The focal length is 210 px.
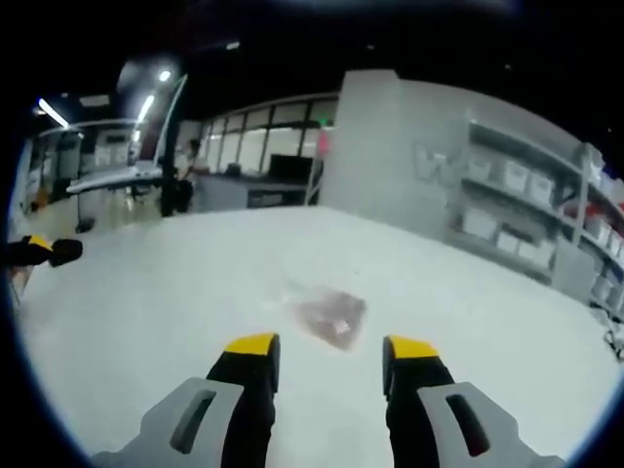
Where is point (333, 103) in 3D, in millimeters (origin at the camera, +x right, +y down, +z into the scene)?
(142, -2409, 3033)

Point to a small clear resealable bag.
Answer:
(330,314)

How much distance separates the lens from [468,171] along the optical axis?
1647 millimetres

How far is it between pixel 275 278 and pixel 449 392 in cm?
29.2

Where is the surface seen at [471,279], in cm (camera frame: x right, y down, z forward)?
(41.3, 10.7, 47.5)

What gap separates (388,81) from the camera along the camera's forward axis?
211.1 centimetres

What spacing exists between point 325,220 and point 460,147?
2307mm

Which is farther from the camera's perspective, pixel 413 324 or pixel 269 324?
pixel 413 324

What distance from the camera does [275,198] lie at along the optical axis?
2285 mm

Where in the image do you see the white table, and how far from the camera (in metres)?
(175, 312), 0.181 metres

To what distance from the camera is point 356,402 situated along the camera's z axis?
5.28 inches

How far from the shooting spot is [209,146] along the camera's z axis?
4.606 metres

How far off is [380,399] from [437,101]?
300.0cm

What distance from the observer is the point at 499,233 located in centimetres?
165.5

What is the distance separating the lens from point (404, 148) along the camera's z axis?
231.3 centimetres

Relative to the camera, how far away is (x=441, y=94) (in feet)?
6.148

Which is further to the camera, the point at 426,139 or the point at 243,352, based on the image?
the point at 426,139

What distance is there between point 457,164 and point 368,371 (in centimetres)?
268.0

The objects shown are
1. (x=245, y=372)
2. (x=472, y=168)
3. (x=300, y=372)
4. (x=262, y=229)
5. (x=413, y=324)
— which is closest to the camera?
(x=245, y=372)
